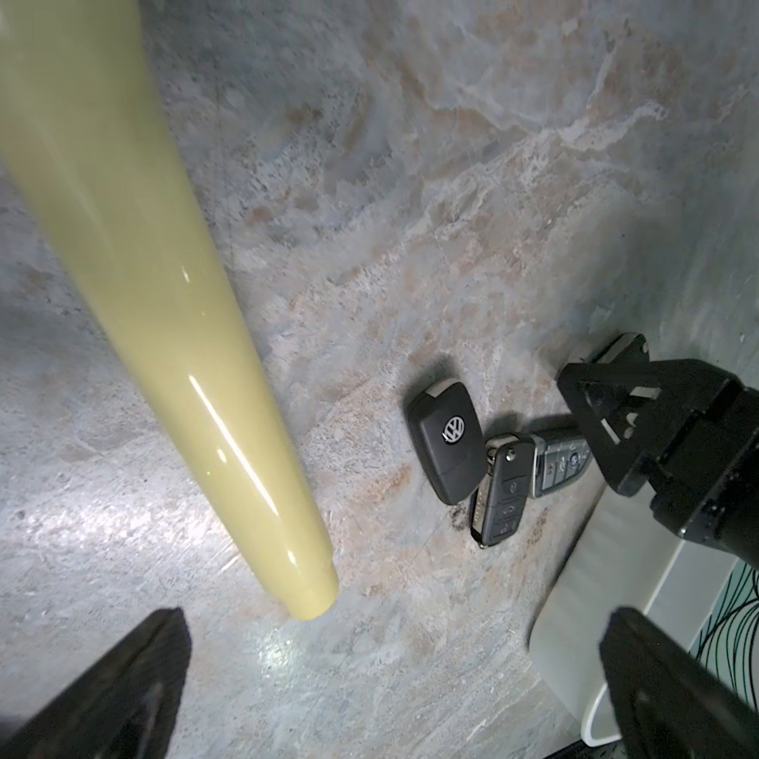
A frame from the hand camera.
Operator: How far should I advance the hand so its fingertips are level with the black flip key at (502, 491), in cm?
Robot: 12.3 cm.
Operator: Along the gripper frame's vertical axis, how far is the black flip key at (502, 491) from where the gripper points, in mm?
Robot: Move 67 mm down.
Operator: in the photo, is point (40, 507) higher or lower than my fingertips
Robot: In the photo, point (40, 507) appears higher than the fingertips.
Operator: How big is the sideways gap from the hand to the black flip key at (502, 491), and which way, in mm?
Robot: From here, 62 mm right.
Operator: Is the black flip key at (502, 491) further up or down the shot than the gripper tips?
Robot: In the shot, the black flip key at (502, 491) appears further up.
